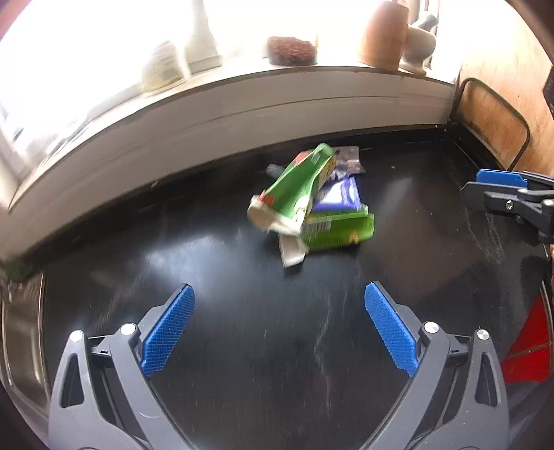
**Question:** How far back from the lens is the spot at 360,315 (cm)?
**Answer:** About 23.0 centimetres from the camera.

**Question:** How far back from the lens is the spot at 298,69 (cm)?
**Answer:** About 24.4 centimetres from the camera.

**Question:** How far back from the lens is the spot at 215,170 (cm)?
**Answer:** About 33.5 centimetres from the camera.

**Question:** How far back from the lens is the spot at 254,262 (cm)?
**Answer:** About 27.7 centimetres from the camera.

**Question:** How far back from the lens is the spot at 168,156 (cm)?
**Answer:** About 29.6 centimetres from the camera.

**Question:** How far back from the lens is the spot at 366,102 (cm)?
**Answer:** About 31.6 centimetres from the camera.

